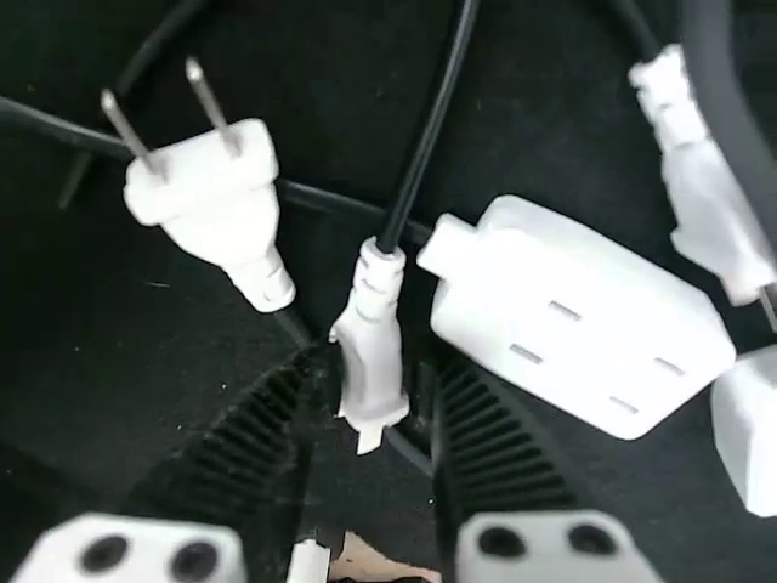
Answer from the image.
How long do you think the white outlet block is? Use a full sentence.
Judging from the image, the white outlet block is about 58mm long.
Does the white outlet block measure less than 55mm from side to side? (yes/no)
yes
